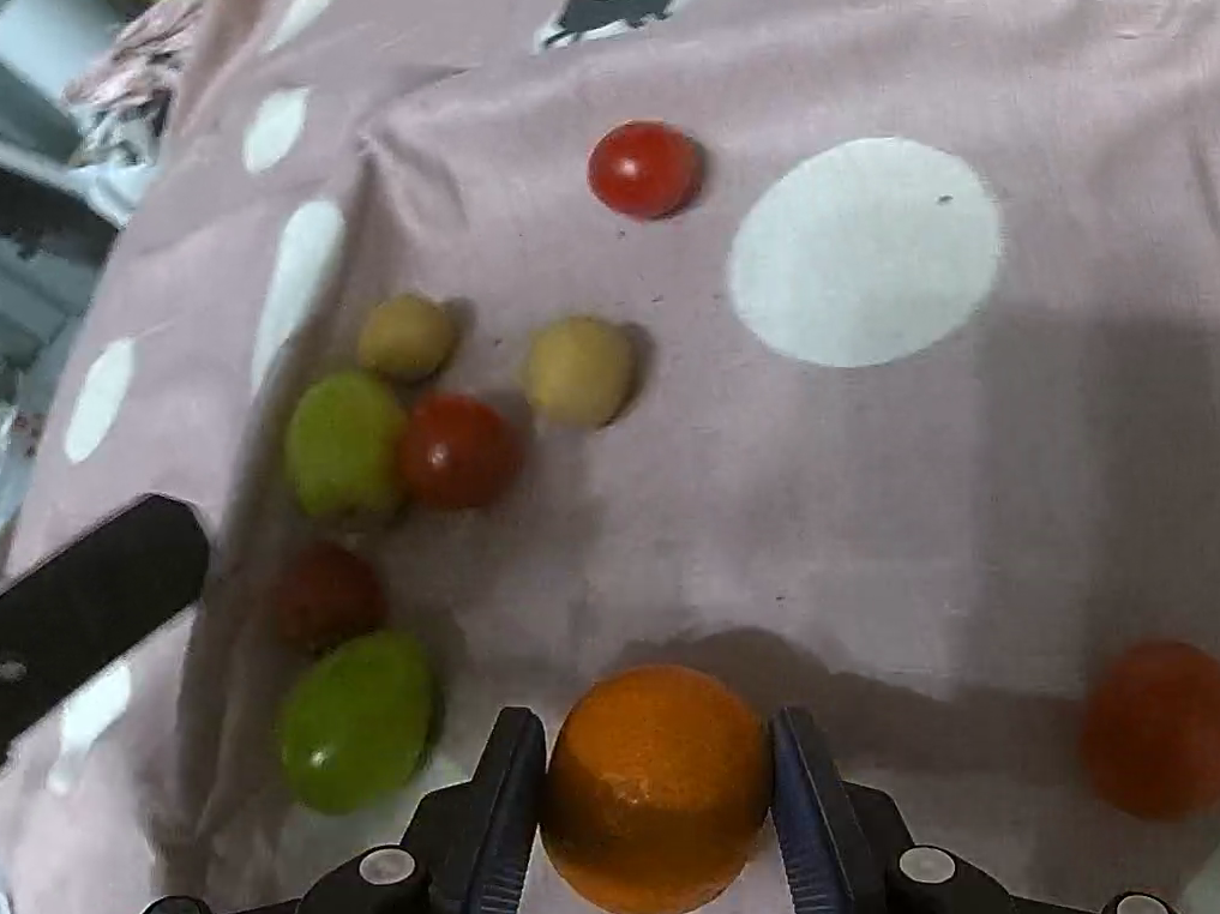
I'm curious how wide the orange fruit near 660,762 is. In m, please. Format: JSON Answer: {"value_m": 0.034}
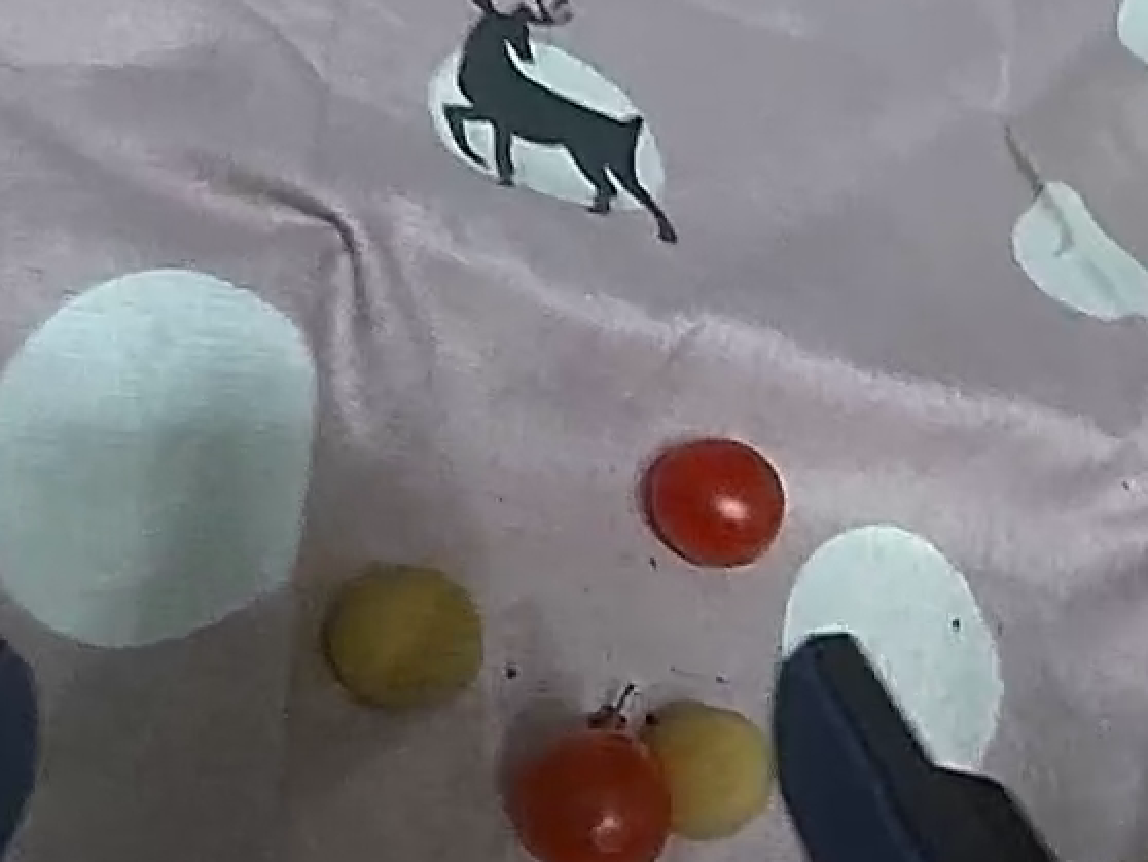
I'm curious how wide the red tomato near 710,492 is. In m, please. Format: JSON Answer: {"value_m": 0.031}
